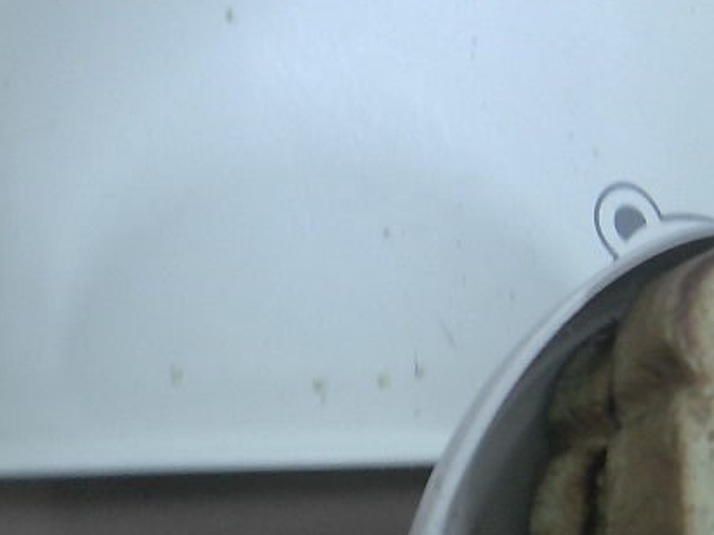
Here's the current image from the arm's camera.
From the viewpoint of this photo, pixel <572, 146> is 33.9 centimetres away.
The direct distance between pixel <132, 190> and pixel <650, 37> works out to 24.9 centimetres.
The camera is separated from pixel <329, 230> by 28.7 centimetres.
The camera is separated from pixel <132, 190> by 26.5 centimetres.
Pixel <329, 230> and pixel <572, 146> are 11.8 centimetres apart.
